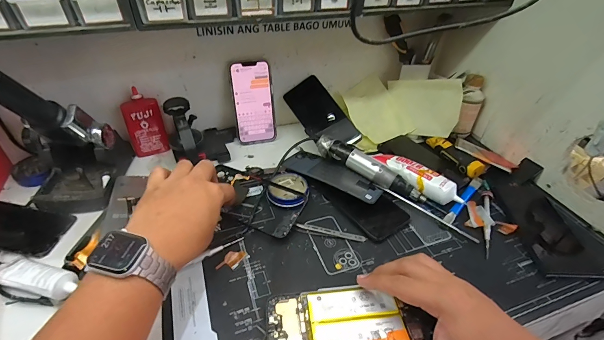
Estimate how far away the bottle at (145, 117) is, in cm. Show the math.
Edge pixels: (132, 86), (154, 154)
Physical span across the view ≈ 12.2 cm
Span in the image = sqrt((154 - 132)^2 + (154 - 86)^2) = 71 px
Focal length ≈ 320 px
Distance from the camera = focal length * physical span / span in the image = 320 * 12.2 / 71 = 55.0 cm
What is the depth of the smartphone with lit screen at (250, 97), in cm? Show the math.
Edge pixels: (248, 61), (258, 142)
Physical span across the view ≈ 15.0 cm
Span in the image = sqrt((258 - 248)^2 + (142 - 61)^2) = 82 px
Distance from the camera = focal length * physical span / span in the image = 320 * 15.0 / 82 = 58.5 cm
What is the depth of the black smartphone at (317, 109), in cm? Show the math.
Edge pixels: (303, 80), (353, 144)
Physical span across the view ≈ 15.0 cm
Span in the image = sqrt((353 - 303)^2 + (144 - 80)^2) = 81 px
Distance from the camera = focal length * physical span / span in the image = 320 * 15.0 / 81 = 59.3 cm
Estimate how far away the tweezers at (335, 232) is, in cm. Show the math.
Edge pixels: (295, 225), (366, 240)
Physical span across the view ≈ 9.9 cm
Span in the image = sqrt((366 - 295)^2 + (240 - 225)^2) = 73 px
Distance from the camera = focal length * physical span / span in the image = 320 * 9.9 / 73 = 43.4 cm
